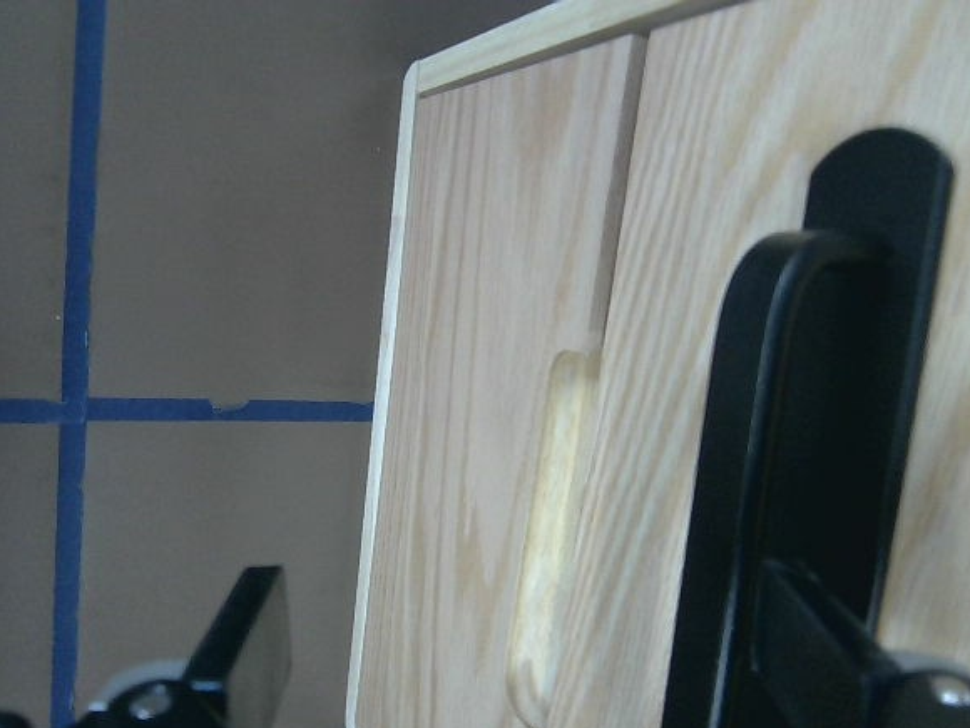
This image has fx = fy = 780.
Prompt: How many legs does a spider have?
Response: Eight legs.

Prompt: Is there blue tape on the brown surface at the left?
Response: Yes, there is.

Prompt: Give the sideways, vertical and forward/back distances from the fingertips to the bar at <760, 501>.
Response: right: 43 millimetres, then up: 23 millimetres, then back: 12 millimetres

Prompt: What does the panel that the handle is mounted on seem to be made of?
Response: It seems to be made of light-coloured wood with a visible grain.

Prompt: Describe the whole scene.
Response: A close view shows a pale wooden box or cabinet with overlapping panels, one with a long black handle and another with a rounded recess cut into it. To the left is a plain brown surface crossed by strips of blue tape. Dark gripper fingers show at the bottom of the picture.

